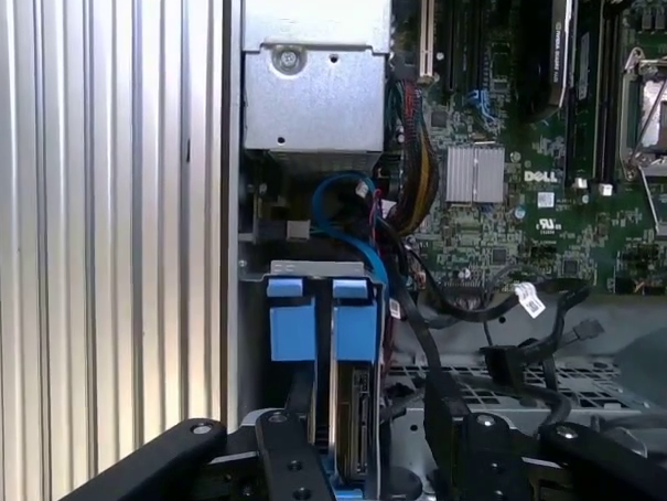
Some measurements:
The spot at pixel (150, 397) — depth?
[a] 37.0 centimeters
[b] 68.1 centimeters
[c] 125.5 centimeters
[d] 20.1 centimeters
a
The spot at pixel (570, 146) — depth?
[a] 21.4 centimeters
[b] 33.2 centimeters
b
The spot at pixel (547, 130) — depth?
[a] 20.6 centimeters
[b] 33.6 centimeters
b
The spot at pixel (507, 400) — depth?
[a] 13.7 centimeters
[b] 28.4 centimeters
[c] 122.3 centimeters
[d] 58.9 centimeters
b
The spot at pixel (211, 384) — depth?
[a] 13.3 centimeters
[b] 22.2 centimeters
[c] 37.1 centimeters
c
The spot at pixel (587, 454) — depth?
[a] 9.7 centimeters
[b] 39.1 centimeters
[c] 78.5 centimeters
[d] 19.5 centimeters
a
